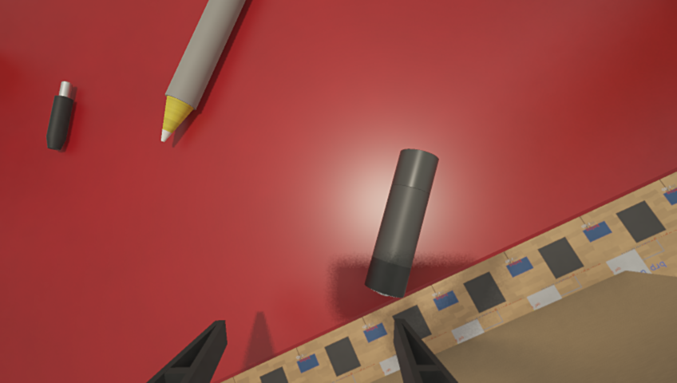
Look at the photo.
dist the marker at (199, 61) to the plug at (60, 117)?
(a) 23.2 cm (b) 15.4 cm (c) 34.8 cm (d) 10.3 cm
(d) 10.3 cm

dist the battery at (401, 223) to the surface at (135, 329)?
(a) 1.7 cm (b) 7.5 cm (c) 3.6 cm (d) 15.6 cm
(d) 15.6 cm

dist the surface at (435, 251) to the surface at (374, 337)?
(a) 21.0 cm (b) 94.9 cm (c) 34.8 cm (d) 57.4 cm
(b) 94.9 cm

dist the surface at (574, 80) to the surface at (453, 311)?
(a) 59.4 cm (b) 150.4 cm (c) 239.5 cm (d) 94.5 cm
(d) 94.5 cm

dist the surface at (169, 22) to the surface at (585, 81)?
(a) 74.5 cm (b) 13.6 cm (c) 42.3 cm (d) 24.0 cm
(d) 24.0 cm

